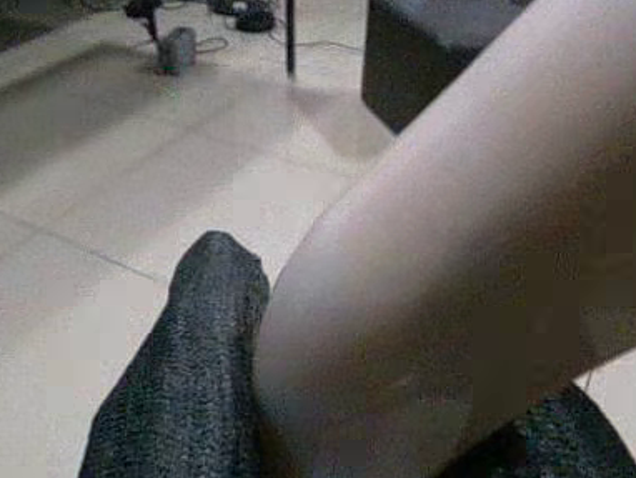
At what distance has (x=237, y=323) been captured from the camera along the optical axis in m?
0.070

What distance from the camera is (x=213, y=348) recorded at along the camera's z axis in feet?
0.216

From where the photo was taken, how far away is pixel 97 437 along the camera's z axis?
0.202ft

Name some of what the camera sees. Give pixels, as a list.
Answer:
- beige dustpan handle (525,245)

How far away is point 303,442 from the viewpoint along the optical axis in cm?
6.5

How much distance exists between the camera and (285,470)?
6.8 cm

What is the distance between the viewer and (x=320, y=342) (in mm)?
61

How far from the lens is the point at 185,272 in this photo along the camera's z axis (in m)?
0.085
